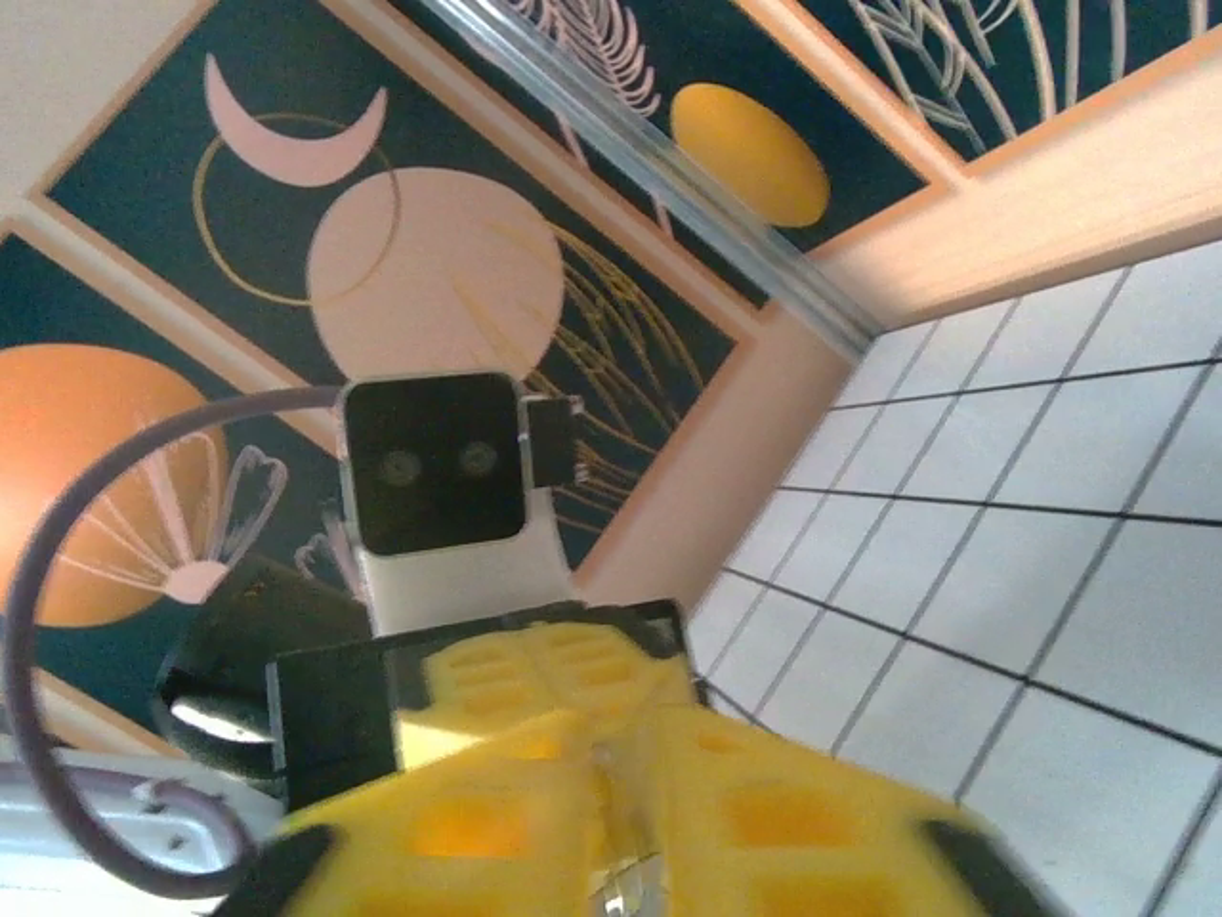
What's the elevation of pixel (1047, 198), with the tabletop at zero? Its height is 5.9 cm.
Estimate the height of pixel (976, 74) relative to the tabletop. It's 16.5 cm up.
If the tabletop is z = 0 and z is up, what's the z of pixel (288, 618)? Its height is 30.5 cm.
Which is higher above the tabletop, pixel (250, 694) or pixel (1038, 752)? Pixel (250, 694) is higher.
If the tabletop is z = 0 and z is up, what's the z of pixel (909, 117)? It's 16.8 cm up.
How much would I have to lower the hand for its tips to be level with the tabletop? The tips are 25.8 cm up.
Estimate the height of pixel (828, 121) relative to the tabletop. It's 20.5 cm up.
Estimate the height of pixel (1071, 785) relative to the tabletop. It's 0.0 cm up.
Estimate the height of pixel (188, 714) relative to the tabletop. It's 31.2 cm up.
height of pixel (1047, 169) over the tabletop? It's 7.9 cm up.
